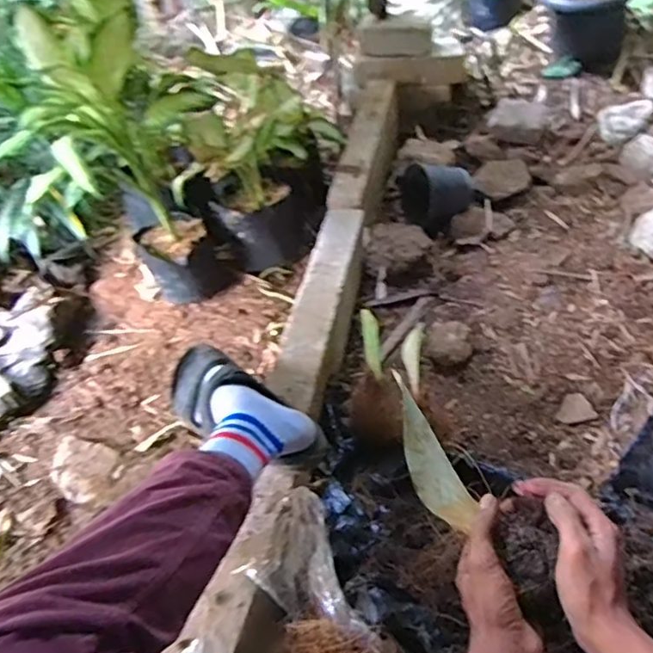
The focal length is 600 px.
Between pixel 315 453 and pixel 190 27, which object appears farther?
pixel 190 27

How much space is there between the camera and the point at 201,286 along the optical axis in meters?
1.469

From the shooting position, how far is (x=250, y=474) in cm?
69.4

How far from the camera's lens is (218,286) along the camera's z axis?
1.482 meters

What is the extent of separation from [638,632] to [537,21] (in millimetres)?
2181

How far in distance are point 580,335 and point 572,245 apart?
31.2cm

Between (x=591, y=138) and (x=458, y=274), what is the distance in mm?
700

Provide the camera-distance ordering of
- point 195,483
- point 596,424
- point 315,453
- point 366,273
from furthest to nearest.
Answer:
point 366,273 → point 596,424 → point 315,453 → point 195,483

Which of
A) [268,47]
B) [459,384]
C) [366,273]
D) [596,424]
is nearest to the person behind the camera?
[596,424]

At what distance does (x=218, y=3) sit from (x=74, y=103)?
1.639m

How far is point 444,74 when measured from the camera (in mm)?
1808

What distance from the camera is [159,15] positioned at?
2561 mm

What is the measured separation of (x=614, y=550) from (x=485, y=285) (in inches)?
34.41

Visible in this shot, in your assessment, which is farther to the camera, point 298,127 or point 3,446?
point 298,127

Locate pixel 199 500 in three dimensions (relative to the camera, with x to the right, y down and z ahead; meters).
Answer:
(-0.123, 0.171, 0.596)

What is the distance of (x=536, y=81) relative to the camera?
6.617 feet

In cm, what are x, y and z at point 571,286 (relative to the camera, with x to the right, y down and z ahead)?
(51.8, -8.3, 123.9)

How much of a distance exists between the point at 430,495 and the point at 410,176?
99.6cm

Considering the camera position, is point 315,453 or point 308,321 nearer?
point 315,453

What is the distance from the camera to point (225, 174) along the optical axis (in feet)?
4.692

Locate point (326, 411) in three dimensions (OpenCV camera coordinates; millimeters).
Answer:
(2, 138, 966)

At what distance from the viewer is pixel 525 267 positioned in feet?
4.312

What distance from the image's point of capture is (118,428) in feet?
3.850
